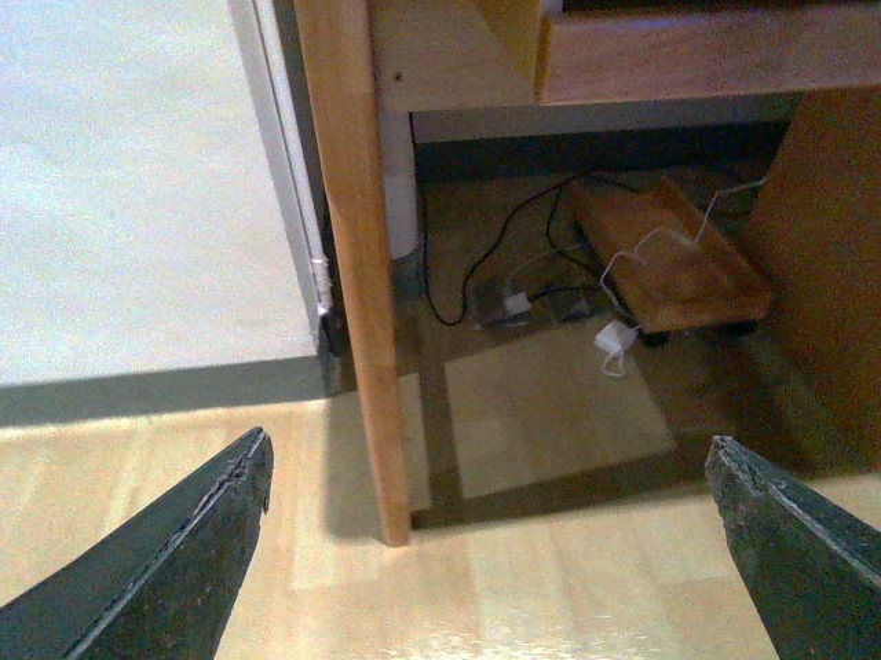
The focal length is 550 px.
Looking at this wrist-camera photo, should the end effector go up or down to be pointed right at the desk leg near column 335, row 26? up
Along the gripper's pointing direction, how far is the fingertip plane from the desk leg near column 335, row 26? 271 mm
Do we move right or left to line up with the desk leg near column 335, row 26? left
